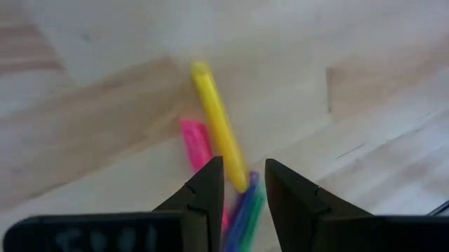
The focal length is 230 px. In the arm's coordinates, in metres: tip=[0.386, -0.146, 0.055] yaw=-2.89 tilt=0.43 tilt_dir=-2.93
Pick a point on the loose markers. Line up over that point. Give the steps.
Loose markers: pixel (219, 143)
Where the gripper would land: (218, 140)
Gap right in the image ≈ 0.000 m
Gap up in the image ≈ -0.002 m
Image right, in the arm's axes = (cos(yaw), sin(yaw)) = (cos(-2.89), sin(-2.89)) = (-0.969, -0.249)
Image up, in the arm's axes = (-sin(yaw), cos(yaw)) = (0.249, -0.969)
Move = gap right × image right + gap up × image up = 0.000 × (-0.969, -0.249) + (-0.002) × (0.249, -0.969) = (0.000, 0.002) m
New position = tip + move = (0.386, -0.146) + (0.000, 0.002) = (0.386, -0.144) m
Length of the move = √(0.000² + 0.002²) = 0.002 m
Lined up to begin with (within 0.02 m)? 0.002 < 0.02, so yes
